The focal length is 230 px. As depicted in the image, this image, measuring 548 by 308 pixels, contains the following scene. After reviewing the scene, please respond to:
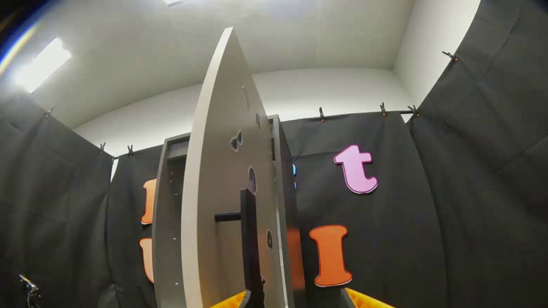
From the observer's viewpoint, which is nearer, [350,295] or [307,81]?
[350,295]

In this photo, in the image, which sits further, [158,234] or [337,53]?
[337,53]

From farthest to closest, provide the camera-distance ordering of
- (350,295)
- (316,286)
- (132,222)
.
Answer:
(132,222) > (316,286) > (350,295)

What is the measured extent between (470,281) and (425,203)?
332mm

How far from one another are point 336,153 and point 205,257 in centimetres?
72.4

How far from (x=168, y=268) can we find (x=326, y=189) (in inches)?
21.50

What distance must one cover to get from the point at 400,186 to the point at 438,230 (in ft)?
0.701

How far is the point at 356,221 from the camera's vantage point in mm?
640

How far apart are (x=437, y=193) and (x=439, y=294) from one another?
1.246 ft

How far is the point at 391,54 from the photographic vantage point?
1356 mm

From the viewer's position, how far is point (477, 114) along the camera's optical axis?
0.424 metres

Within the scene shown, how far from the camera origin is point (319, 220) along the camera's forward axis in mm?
672

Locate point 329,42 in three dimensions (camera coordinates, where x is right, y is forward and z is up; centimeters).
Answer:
(35.8, 136.7, 91.2)

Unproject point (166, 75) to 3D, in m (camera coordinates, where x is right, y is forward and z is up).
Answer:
(-0.906, 1.633, 0.780)

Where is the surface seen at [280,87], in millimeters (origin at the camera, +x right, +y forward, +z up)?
(38, 1524, 535)

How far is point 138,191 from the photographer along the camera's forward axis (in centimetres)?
86.9

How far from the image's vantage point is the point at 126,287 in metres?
0.650

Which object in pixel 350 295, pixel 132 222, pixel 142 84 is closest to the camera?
pixel 350 295

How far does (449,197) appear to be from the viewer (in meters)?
0.521

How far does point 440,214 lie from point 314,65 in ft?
4.732

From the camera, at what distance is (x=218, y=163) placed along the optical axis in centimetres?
17.0

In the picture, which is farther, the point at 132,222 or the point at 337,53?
the point at 337,53

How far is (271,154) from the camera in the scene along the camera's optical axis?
1.392 feet
